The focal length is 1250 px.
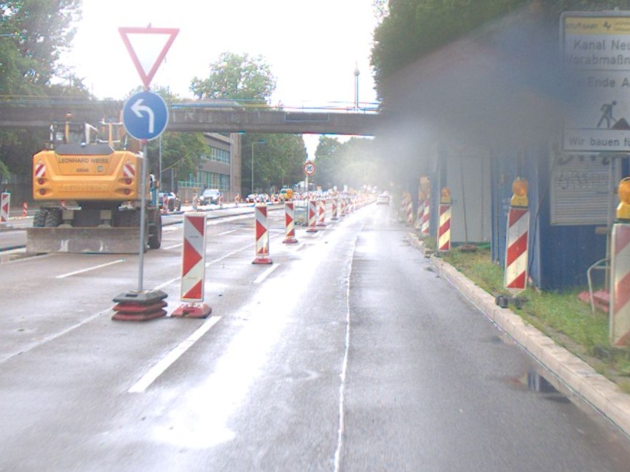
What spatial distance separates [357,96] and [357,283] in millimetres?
50031

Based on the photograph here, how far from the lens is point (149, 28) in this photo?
51.0 ft

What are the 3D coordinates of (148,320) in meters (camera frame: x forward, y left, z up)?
(15.28, 2.01, -0.96)

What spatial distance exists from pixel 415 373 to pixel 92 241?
20.6 metres

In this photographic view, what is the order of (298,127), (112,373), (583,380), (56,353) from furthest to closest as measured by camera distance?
(298,127) → (56,353) → (112,373) → (583,380)

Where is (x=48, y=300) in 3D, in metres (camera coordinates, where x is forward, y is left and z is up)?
(17.66, 3.71, -0.84)

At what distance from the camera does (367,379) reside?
10.7m

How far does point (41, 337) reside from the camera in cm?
1332

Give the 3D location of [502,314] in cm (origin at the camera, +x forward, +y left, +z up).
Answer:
(1550, -232, -92)

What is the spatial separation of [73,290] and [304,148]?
40.9 meters

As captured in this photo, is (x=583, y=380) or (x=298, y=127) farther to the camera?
(x=298, y=127)

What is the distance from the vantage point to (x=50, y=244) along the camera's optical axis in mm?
30669

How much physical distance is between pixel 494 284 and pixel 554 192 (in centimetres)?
288

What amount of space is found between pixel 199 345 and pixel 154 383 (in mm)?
2513

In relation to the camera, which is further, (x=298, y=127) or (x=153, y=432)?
(x=298, y=127)

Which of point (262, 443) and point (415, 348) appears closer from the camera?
point (262, 443)

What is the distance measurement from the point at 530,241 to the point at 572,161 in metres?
1.74

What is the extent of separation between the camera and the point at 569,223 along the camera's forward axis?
1714 centimetres

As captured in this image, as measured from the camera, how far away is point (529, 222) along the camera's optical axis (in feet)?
53.8

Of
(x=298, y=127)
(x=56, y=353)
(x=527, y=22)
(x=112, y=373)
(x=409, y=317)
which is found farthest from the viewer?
(x=298, y=127)

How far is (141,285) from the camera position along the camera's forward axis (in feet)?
67.3

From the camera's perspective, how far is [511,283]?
1634 cm

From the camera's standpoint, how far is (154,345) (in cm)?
1286
